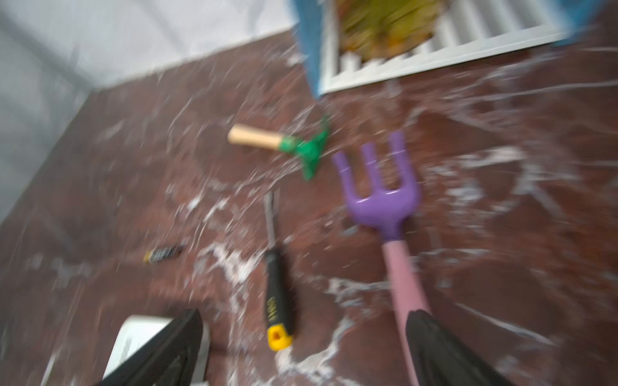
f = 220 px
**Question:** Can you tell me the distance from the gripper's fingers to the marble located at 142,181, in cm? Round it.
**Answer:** 42 cm.

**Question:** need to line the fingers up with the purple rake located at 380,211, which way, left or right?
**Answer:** Right.

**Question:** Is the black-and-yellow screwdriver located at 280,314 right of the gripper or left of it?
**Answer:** Left.

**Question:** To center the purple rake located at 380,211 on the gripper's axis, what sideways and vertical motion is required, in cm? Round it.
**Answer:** Right: 8 cm, down: 3 cm.

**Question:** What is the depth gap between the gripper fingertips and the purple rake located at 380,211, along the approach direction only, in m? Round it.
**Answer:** 0.13 m.

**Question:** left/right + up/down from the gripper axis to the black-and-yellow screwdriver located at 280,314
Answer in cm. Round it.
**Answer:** Left: 2 cm, down: 9 cm.

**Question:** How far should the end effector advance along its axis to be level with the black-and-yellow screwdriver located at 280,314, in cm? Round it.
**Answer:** 7 cm.

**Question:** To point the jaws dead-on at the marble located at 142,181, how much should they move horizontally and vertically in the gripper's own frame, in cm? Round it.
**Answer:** Left: 29 cm, down: 7 cm.

